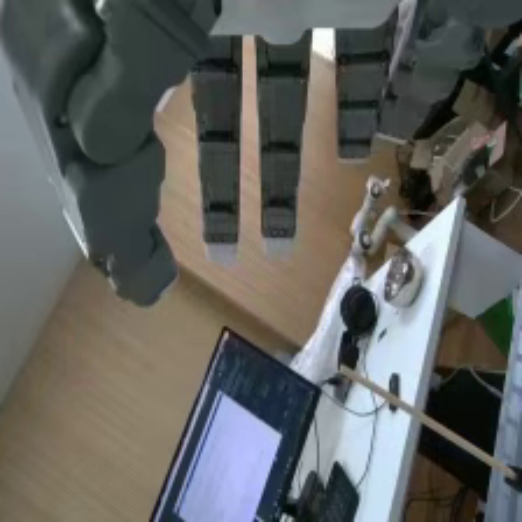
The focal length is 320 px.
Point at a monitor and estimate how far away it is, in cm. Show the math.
Location: (241, 443)
Endpoints: (186, 424), (295, 465)
Apparent size = sqrt((295 - 186)^2 + (465 - 424)^2) = 116 px
True size ≈ 32.7 cm
Depth = focal length * true size / apparent size = 320 * 32.7 / 116 = 90.2 cm
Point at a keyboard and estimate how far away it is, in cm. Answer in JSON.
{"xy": [339, 502], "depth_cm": 70.9}
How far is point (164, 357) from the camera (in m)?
2.593
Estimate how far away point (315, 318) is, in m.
2.534
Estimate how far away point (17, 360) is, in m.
2.458
